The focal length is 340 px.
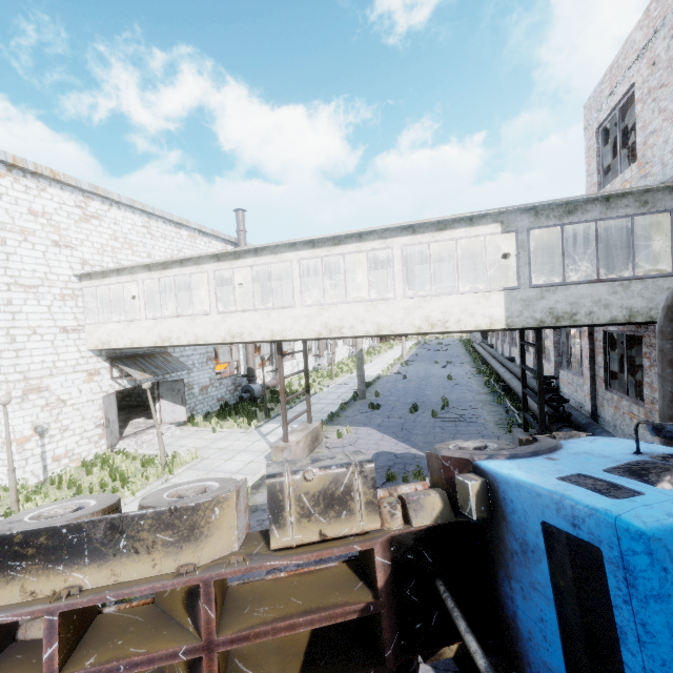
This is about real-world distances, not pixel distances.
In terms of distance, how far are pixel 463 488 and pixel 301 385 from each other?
875 inches

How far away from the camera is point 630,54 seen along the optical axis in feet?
31.0

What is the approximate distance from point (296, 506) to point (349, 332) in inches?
258

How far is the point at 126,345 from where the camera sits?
42.8 ft

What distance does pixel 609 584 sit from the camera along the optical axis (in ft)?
8.71

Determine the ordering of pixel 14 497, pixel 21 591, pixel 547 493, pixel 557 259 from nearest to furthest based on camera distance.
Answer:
pixel 547 493 → pixel 21 591 → pixel 14 497 → pixel 557 259

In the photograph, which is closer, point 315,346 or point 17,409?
point 17,409

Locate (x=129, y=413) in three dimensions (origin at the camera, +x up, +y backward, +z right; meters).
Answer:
(-4.55, -19.81, -12.17)

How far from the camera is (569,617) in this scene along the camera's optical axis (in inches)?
141

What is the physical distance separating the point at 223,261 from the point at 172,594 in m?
9.54

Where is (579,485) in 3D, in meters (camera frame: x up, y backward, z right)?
(-1.72, -3.89, 2.81)

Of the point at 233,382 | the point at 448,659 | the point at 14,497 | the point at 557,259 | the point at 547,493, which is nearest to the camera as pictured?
the point at 547,493

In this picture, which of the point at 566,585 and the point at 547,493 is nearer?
the point at 547,493

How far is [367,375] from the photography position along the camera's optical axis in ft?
101

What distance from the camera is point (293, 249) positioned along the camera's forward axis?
10.6 m

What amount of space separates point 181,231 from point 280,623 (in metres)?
19.5

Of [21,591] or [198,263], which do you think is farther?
[198,263]

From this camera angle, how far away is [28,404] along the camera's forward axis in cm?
1174

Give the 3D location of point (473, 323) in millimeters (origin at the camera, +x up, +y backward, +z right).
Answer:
(356, -9109, 3715)

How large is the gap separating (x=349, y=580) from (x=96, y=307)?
14.9 meters

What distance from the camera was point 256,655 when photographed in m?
4.19

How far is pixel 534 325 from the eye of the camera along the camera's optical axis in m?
8.66

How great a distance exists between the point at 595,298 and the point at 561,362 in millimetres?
10374
